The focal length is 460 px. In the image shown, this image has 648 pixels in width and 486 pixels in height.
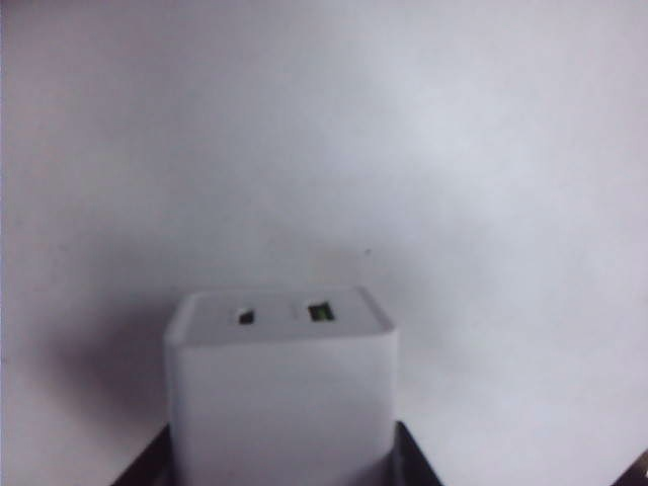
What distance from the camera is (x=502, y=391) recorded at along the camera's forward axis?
0.445 feet

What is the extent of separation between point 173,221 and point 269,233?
2.6cm

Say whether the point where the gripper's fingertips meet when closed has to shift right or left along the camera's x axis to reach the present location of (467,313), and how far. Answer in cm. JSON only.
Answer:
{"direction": "right", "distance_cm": 4.8}

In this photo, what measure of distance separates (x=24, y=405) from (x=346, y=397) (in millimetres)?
99

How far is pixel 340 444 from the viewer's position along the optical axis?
83mm

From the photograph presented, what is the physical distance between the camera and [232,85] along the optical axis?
120 mm

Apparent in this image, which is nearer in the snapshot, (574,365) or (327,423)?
(327,423)

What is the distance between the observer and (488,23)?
0.12m

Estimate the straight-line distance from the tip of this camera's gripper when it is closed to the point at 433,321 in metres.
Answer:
0.06

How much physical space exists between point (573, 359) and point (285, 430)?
9.7cm

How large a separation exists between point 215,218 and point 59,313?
1.92 inches

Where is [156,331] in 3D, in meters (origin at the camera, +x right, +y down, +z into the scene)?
(-0.048, 0.024, 0.126)

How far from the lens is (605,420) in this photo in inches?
5.49

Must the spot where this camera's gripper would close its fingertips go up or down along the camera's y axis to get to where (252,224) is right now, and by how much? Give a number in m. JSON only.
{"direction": "up", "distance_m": 0.043}

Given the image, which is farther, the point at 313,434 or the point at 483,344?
the point at 483,344

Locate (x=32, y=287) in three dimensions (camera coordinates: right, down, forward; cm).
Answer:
(-7.9, 1.1, 12.2)

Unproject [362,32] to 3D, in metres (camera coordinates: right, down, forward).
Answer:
(0.008, -0.055, 0.121)

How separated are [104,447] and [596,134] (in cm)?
16.3

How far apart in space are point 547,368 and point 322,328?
8.5cm

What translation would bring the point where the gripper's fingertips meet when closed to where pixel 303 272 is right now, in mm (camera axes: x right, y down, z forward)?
(1, -30, 32)

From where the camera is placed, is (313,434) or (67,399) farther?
(67,399)

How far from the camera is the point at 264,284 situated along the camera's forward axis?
0.13 meters

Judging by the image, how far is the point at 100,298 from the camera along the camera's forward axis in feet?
0.41

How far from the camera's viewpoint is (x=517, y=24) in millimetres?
124

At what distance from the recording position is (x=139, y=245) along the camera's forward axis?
123 millimetres
